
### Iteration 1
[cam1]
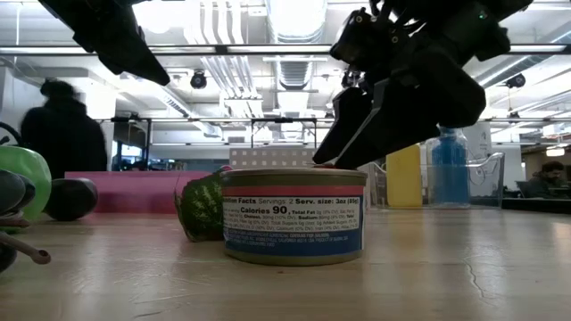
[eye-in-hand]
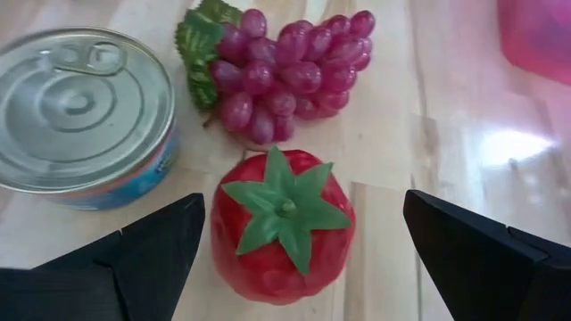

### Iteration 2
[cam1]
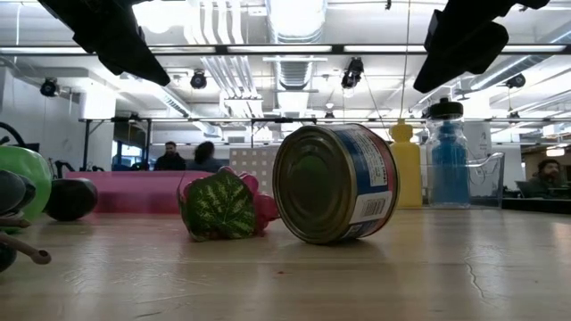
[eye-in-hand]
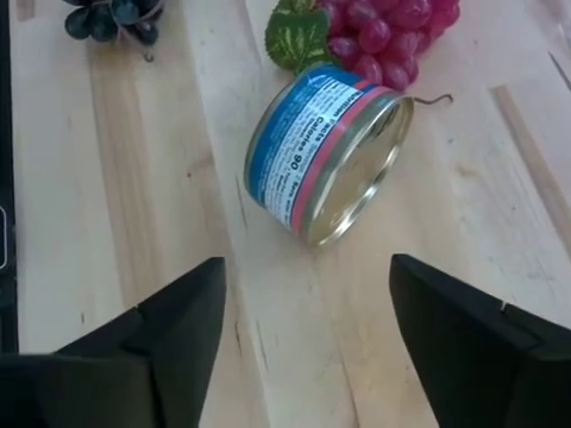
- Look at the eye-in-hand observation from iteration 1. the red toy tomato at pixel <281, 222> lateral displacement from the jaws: Left 1.1 centimeters
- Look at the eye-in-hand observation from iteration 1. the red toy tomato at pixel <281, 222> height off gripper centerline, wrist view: Down 0.3 centimeters
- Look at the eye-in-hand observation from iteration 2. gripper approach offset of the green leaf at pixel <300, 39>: 14.9 centimeters
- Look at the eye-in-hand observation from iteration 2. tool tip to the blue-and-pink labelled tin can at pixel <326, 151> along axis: 5.7 centimeters
